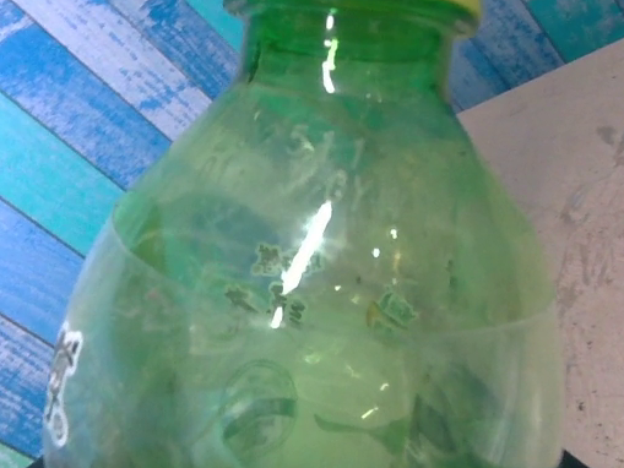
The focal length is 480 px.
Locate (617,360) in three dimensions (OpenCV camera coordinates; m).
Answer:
(0.193, 0.080, 0.304)

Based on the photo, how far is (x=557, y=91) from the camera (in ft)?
1.774

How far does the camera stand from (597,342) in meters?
0.321

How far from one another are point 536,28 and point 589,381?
48.0 cm

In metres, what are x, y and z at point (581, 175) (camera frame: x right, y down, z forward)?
(0.242, -0.052, 0.429)

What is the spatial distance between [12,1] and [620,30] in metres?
0.720

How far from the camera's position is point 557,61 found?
0.630 m

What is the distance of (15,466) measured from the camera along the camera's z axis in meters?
0.458

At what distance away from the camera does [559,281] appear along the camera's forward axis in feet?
1.228

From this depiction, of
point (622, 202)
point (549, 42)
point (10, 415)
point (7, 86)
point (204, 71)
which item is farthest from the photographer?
point (204, 71)

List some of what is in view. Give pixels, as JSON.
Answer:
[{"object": "green bottle", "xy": [314, 298]}]

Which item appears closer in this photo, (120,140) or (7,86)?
(7,86)

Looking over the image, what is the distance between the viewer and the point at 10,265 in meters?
0.490

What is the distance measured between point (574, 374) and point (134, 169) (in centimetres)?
51.0

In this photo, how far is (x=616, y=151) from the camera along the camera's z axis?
1.375 feet

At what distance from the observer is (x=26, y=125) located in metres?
0.525

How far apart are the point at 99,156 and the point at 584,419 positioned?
544mm

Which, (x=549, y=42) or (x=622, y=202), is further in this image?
(x=549, y=42)
